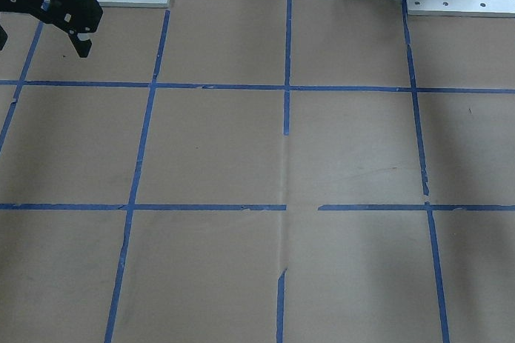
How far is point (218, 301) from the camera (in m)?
0.773
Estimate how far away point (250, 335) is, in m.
0.749
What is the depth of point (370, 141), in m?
0.922
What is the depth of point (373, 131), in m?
0.936
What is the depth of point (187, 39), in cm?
101.9
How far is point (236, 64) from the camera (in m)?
0.991
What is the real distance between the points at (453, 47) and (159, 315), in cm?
72.1
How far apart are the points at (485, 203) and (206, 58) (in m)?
0.579
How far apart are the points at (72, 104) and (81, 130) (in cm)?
6.0
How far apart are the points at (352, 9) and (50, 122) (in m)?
0.616
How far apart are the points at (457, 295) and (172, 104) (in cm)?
59.0
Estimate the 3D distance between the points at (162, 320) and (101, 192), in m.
0.237
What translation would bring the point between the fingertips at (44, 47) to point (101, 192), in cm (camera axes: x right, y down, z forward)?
-6.3, 19.2, 28.9
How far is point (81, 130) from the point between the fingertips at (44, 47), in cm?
37.7
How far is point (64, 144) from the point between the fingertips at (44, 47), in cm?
37.9
